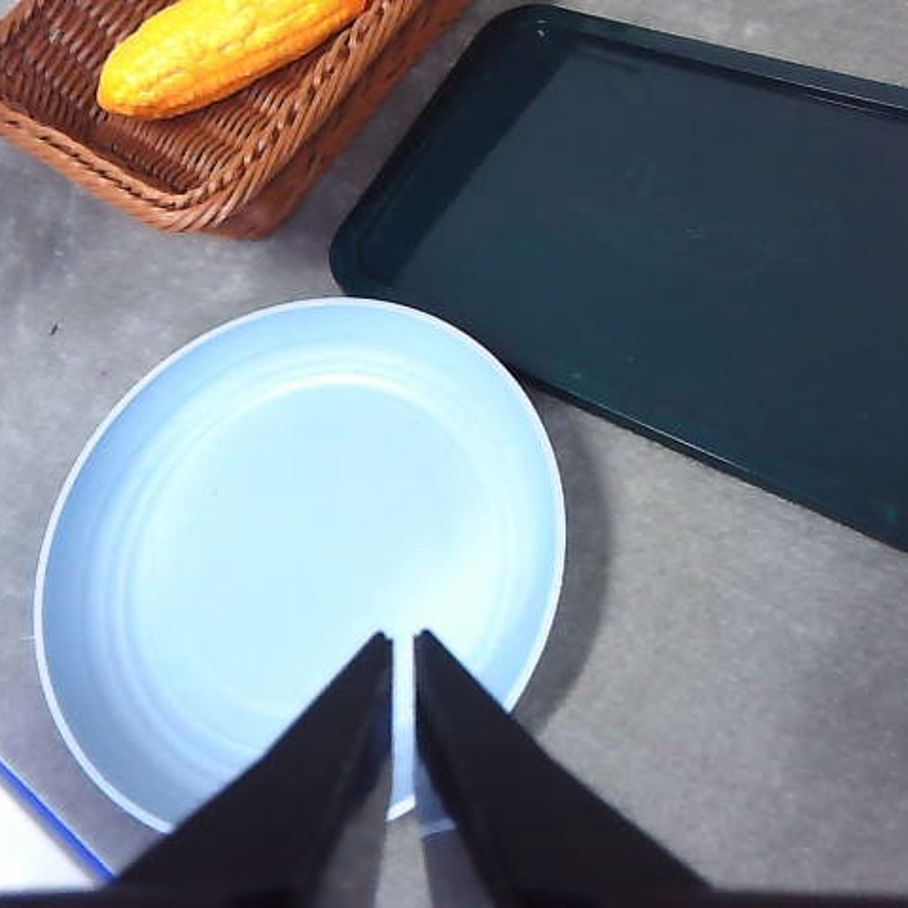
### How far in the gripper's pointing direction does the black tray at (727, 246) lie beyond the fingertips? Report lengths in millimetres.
around 217 millimetres

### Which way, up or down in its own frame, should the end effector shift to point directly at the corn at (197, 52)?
up

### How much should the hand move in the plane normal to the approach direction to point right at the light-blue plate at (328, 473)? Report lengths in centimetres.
3 centimetres left / 6 centimetres down

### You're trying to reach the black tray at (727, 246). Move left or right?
right

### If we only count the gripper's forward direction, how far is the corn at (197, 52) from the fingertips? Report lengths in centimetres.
around 33 centimetres

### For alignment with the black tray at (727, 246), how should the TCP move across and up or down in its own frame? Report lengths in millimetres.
120 millimetres right / 28 millimetres up

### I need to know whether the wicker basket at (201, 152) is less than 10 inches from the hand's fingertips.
no

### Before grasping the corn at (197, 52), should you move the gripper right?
no

